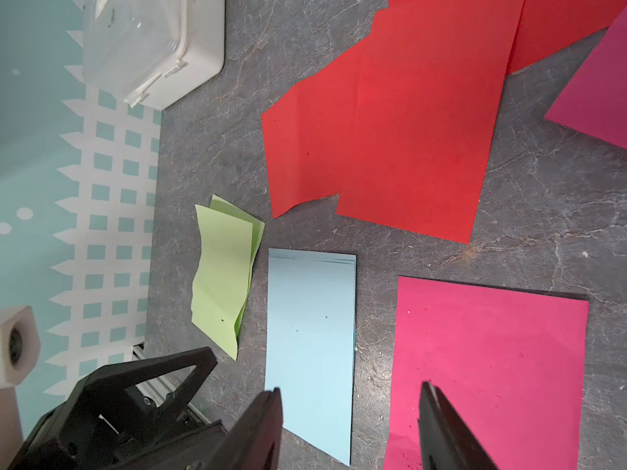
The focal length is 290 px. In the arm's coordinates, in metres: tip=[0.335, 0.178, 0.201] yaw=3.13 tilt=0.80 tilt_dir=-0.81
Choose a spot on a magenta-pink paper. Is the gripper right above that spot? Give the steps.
Magenta-pink paper: at (494, 343)
Going straight down, the gripper lands at: (475, 329)
Gap right in the picture: about 0.014 m
Gap up in the picture: about -0.010 m
Picture right, in the arm's axes = (cos(yaw), sin(yaw)) = (cos(3.13), sin(3.13)) = (-1.000, 0.012)
Picture up, in the arm's axes = (-sin(yaw), cos(yaw)) = (-0.012, -1.000)
Move = gap right * picture right + gap up * picture up = 0.014 * (-1.000, 0.012) + (-0.010) * (-0.012, -1.000) = (-0.014, 0.010) m
New position = tip + move = (0.335, 0.178) + (-0.014, 0.010) = (0.321, 0.188) m
Distance to move = sqrt((-0.014)^2 + 0.010^2) = 0.017 m
Lined up (within 0.02 m)? 0.017 < 0.02, so yes
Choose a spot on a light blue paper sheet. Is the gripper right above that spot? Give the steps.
Light blue paper sheet: at (310, 349)
Going straight down, the gripper lands at: (475, 329)
Gap right in the picture: about -0.195 m
Gap up in the picture: about -0.043 m
Picture right, in the arm's axes = (cos(yaw), sin(yaw)) = (cos(3.13), sin(3.13)) = (-1.000, 0.012)
Picture up, in the arm's axes = (-sin(yaw), cos(yaw)) = (-0.012, -1.000)
Move = gap right * picture right + gap up * picture up = -0.195 * (-1.000, 0.012) + (-0.043) * (-0.012, -1.000) = (0.196, 0.041) m
New position = tip + move = (0.335, 0.178) + (0.196, 0.041) = (0.531, 0.219) m
Distance to move = sqrt(0.196^2 + 0.041^2) = 0.200 m
Lined up (within 0.02 m)? 0.200 >= 0.02, so no
